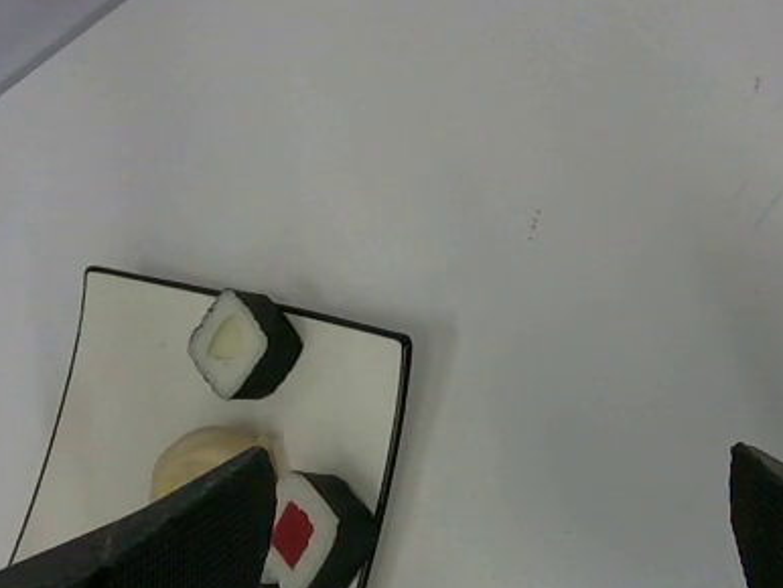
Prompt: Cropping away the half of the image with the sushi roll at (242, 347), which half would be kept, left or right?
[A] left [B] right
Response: [B] right

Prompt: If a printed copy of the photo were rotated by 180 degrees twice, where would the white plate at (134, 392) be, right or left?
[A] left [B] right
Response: [A] left

